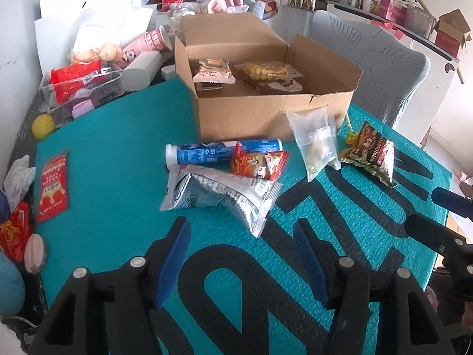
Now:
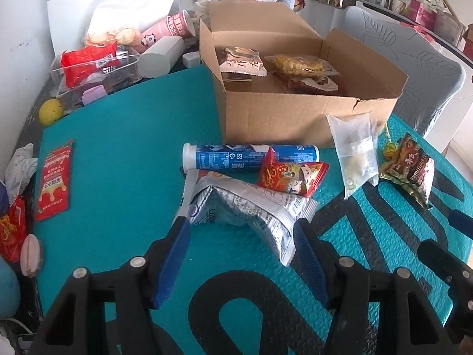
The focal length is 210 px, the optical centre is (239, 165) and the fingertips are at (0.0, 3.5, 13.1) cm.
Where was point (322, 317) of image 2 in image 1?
[295, 282]
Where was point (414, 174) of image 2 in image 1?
[373, 155]
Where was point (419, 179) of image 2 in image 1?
[378, 160]
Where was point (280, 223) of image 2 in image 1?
[247, 200]
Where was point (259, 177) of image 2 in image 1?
[230, 166]
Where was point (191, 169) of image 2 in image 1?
[173, 165]
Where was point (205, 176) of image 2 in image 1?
[185, 168]
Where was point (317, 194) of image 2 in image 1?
[283, 179]
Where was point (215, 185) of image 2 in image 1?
[192, 172]
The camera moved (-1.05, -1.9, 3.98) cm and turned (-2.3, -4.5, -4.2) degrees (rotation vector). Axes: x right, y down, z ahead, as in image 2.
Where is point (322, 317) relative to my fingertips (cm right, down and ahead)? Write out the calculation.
Match in image 1: (295, 282)
Lens distortion: too large to triangulate
Estimated depth: about 13.2 cm
Right of the camera: about 6.9 cm
Down from the camera: about 12.7 cm
Offset = (right, down, depth) - fingertips = (6.9, 12.7, 13.2) - (0.0, 3.5, 13.1) = (6.9, 9.2, 0.1) cm
Between the fingers? no
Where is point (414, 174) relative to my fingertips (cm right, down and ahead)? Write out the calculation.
Match in image 1: (373, 155)
Lens distortion: too large to triangulate
Estimated depth: about 18.7 cm
Right of the camera: about 21.1 cm
Down from the camera: about 1.1 cm
Offset = (right, down, depth) - fingertips = (21.1, 1.1, 18.7) - (0.0, 3.5, 13.1) = (21.1, -2.4, 5.6) cm
Between the fingers? no
